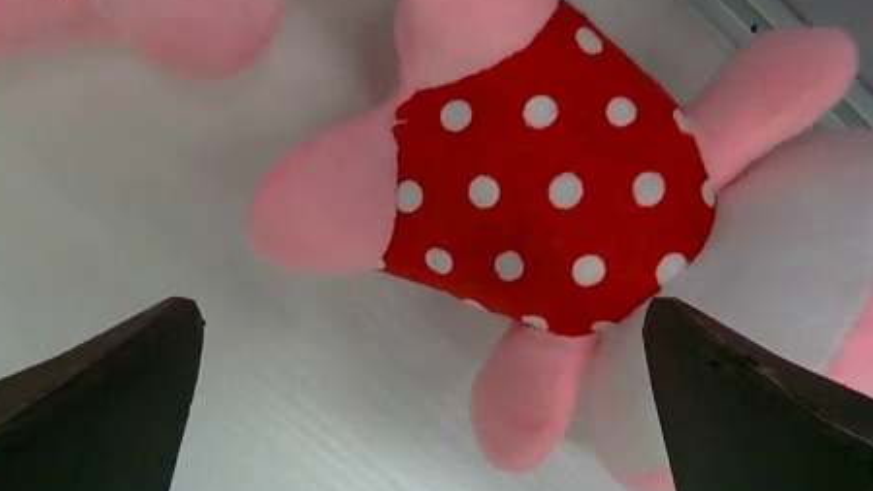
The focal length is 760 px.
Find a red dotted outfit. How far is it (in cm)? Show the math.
Position in the image: (553, 193)
Edges: (405, 278), (678, 107)
Size in the image = sqrt((678 - 405)**2 + (278 - 107)**2) = 322 px
Actual size ~ 7.7 cm
Depth = focal length * actual size / size in the image = 760 * 7.7 / 322 = 18.2 cm
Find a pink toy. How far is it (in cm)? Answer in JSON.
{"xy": [848, 261], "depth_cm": 16.0}
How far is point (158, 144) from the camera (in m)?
0.235
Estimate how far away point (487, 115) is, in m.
0.175
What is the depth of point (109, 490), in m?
0.107
